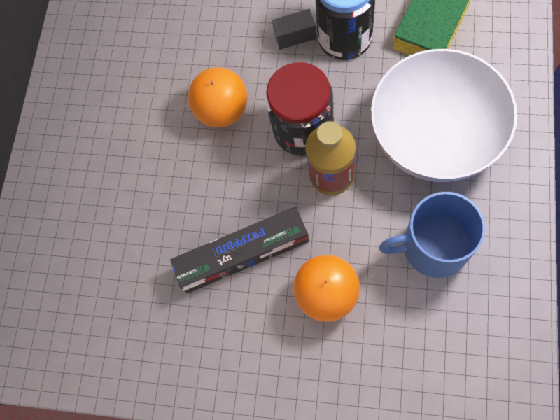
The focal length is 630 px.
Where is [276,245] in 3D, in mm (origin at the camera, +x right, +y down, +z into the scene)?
(-4, 46, 823)

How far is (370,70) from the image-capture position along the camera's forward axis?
3.055 feet

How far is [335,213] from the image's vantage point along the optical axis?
871mm

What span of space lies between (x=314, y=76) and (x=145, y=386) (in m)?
0.457

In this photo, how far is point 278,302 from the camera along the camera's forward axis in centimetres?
84.2

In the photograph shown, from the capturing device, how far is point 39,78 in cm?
98.3

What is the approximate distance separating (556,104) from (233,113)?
44.52 inches

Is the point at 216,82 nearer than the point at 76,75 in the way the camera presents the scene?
Yes

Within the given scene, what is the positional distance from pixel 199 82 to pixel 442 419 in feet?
1.779

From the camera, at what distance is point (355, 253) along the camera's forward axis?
2.795 ft

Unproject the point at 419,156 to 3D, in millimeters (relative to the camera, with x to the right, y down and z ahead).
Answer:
(195, -75, 879)

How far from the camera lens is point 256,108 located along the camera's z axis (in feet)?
3.053

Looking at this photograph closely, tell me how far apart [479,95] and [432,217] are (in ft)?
0.596

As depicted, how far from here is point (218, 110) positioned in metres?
0.864

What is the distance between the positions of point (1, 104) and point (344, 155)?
0.509 metres

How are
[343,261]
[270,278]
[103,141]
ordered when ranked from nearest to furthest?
[343,261] < [270,278] < [103,141]

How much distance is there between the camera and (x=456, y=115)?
2.923 ft

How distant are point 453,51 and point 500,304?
1.108ft

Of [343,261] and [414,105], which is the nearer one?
[343,261]

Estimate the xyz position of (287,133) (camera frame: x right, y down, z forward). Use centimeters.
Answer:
(1.0, -10.1, 82.9)

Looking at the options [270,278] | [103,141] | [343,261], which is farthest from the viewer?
[103,141]

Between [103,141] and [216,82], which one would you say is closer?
[216,82]

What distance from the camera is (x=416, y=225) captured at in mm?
851
